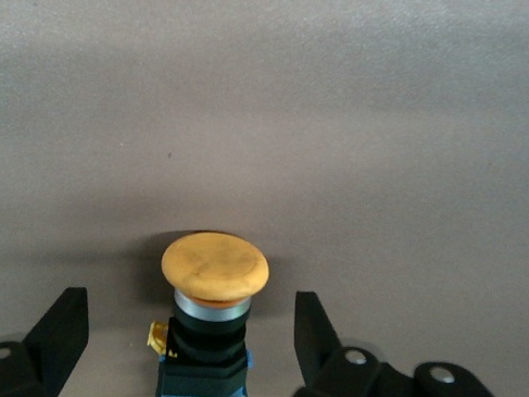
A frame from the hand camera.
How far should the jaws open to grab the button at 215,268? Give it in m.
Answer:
Approx. 0.038 m.
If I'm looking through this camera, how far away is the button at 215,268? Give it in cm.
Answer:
Approx. 14.7 cm.
